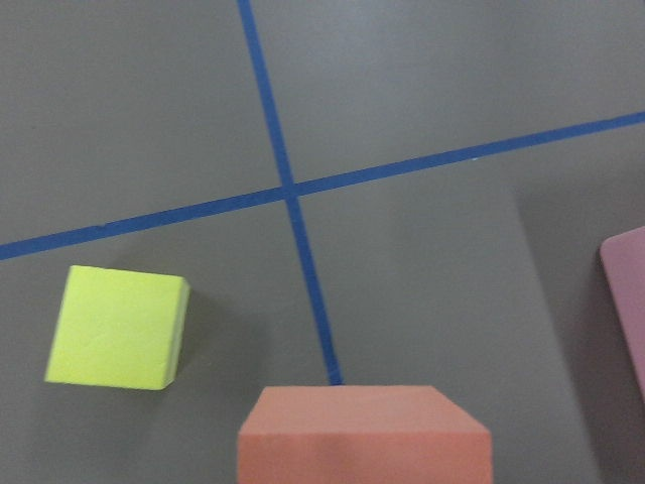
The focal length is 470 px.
Can you tell if the spot at (x=323, y=459) is closer to the camera than the spot at (x=60, y=86)?
Answer: yes
what is distance of the spot at (x=339, y=468) to the camera
Answer: approximately 10.7 centimeters
how far between the spot at (x=32, y=425) and the spot at (x=301, y=420)
Answer: approximately 25.7 centimeters
If I drew a straight line from the spot at (x=323, y=459) to the spot at (x=552, y=368), how long would it be?
Answer: approximately 32.3 centimeters
Estimate how far from the lens the spot at (x=446, y=384) is.
Answer: approximately 35.1 centimeters
how far apart the spot at (x=60, y=86) and the spot at (x=446, y=384)
Answer: approximately 35.5 centimeters
Answer this for the image: the spot at (x=301, y=420) closer to the camera than the spot at (x=32, y=425)?
Answer: yes
